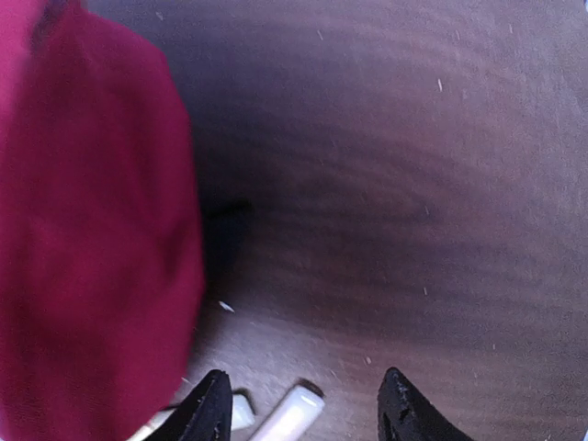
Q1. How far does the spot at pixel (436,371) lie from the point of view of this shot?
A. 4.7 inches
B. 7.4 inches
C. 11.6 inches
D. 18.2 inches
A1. B

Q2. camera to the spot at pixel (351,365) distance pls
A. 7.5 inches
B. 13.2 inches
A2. A

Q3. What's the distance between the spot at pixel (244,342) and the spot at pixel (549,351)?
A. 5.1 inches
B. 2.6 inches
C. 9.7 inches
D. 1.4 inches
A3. C

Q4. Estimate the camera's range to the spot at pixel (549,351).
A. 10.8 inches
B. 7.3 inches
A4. B

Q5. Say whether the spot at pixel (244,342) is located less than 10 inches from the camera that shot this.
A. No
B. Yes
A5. B

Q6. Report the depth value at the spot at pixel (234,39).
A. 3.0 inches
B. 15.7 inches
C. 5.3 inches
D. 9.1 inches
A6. D

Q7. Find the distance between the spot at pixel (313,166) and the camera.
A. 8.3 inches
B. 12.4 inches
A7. A

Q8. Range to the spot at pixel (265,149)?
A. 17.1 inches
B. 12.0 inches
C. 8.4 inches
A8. C

